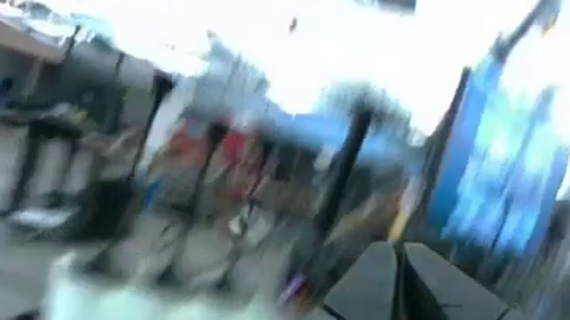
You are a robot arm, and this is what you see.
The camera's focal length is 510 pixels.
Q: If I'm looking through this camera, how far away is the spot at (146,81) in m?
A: 3.89 m
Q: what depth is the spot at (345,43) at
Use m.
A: 3.59 m
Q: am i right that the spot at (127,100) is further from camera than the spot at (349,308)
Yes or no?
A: Yes
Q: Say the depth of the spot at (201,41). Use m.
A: 3.85 m
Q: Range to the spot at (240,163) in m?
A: 3.77 m
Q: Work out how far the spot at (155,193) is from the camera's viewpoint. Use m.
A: 3.91 m
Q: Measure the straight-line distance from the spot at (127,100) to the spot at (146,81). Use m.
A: 0.19 m
